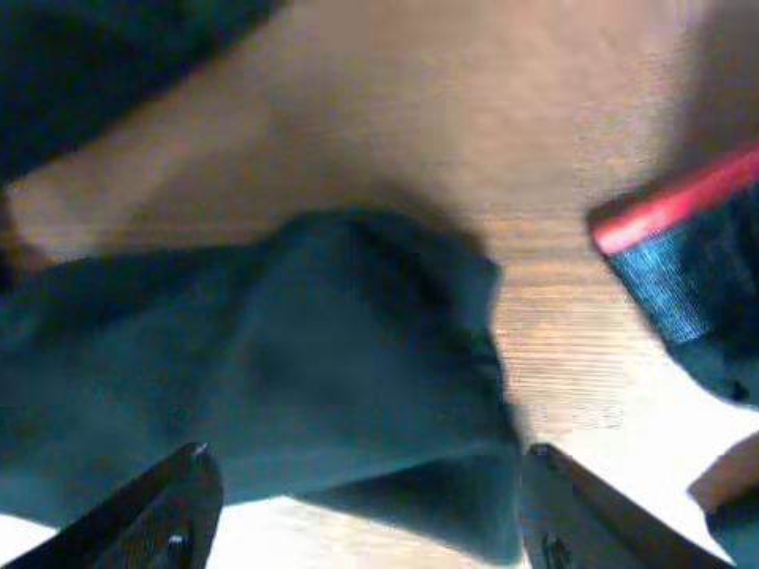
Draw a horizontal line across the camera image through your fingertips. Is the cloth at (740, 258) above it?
Yes
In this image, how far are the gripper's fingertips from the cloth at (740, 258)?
Approx. 0.151 metres
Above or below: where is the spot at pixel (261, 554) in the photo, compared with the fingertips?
Below
